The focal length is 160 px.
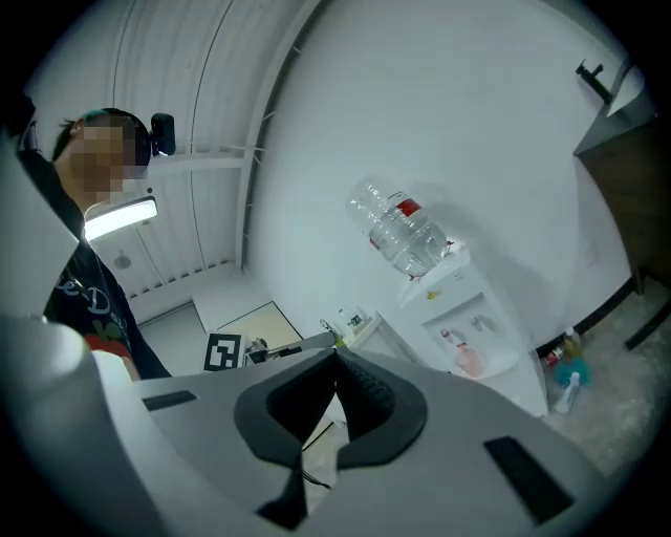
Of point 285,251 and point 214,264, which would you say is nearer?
point 285,251

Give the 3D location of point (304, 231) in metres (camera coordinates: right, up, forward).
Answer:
(-0.272, 0.309, 1.321)

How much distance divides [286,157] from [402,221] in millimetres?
1235

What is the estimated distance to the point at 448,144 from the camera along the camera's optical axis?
0.504 m

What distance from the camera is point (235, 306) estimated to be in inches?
85.01

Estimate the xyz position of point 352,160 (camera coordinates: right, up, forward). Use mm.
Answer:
(97, 632, 836)

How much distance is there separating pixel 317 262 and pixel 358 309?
515 millimetres

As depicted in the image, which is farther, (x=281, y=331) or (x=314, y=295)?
(x=281, y=331)

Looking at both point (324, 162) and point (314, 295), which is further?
point (314, 295)

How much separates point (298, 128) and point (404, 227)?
1.208m

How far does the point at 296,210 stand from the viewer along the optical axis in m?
1.308

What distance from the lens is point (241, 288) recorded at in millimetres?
2372

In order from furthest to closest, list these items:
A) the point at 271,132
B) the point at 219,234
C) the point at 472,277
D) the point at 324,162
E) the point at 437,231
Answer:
the point at 219,234 → the point at 271,132 → the point at 324,162 → the point at 437,231 → the point at 472,277

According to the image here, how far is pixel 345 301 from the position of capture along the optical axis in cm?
125.5

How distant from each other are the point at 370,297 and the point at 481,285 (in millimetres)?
760

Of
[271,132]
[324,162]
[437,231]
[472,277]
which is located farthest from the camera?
[271,132]

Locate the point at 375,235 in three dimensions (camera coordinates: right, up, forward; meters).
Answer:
(0.153, 0.124, 0.598)

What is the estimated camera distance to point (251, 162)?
1369 mm

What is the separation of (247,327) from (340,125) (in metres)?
2.382

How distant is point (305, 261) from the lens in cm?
144.1

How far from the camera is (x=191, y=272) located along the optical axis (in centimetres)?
207.8

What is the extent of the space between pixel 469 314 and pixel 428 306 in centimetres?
13.7

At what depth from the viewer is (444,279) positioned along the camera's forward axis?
42.1 centimetres
